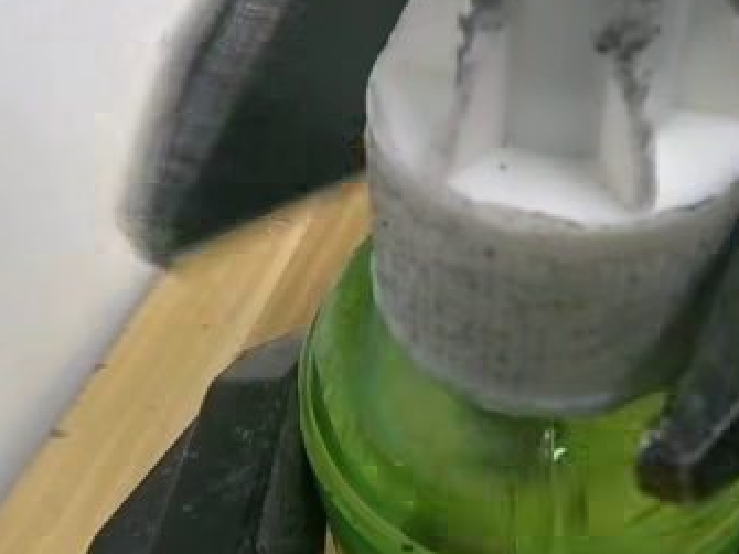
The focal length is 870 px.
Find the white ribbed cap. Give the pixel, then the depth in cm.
(570,91), 5.0 cm
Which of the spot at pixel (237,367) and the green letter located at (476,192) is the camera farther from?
Not found
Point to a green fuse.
Can't see any green fuse
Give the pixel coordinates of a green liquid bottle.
(515,533)
